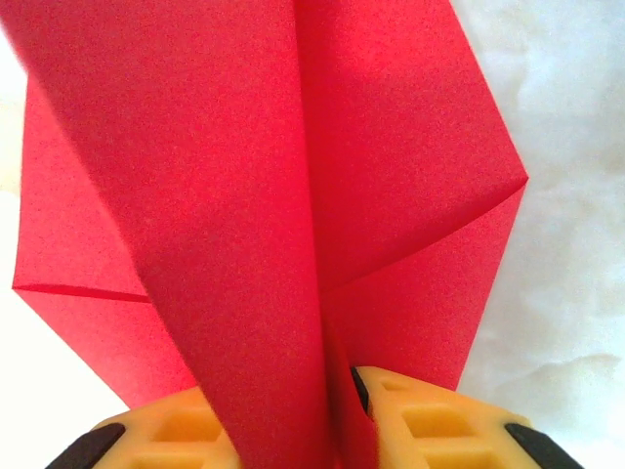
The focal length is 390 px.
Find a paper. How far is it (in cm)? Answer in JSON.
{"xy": [248, 151], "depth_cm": 5.5}
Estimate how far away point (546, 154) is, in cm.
8.0
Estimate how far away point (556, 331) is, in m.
0.086
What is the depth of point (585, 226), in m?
0.082
